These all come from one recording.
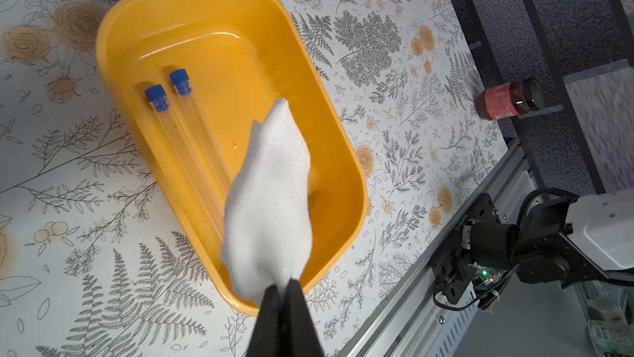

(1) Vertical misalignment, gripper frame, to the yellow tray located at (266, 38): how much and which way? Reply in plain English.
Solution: According to the wrist camera, the yellow tray located at (266, 38) sits relative to the claw's center line at 5.0cm up.
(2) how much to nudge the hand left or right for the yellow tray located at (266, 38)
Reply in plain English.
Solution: Relative to the jaws, the side-to-side position of the yellow tray located at (266, 38) is 1.3cm to the left.
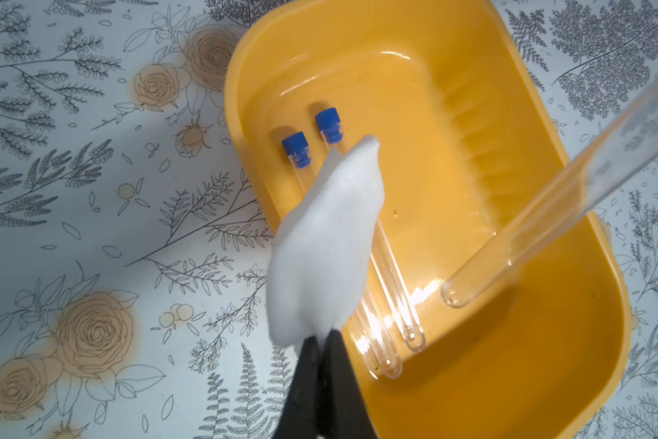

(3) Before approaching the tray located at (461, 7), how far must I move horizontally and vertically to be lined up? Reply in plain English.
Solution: For the TCP to aim directly at the tray located at (461, 7), the required in-plane correction is 8.4cm to the right and 9.3cm up.
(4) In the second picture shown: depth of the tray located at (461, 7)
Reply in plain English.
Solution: The tray located at (461, 7) lies at roughly 17.2cm from the camera.
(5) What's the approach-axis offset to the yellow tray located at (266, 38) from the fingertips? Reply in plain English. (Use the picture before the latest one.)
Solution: Counting only the direction the gripper points, the yellow tray located at (266, 38) is ahead of the jaw tips by 22.8cm.
